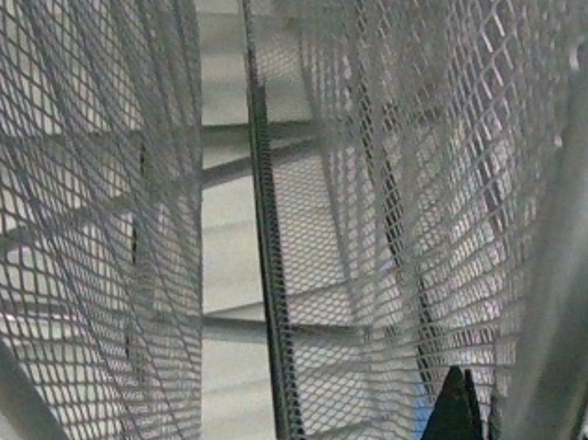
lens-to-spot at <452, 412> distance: 0.080 m
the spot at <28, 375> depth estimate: 0.098 m
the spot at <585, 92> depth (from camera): 0.068 m
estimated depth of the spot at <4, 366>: 0.093 m
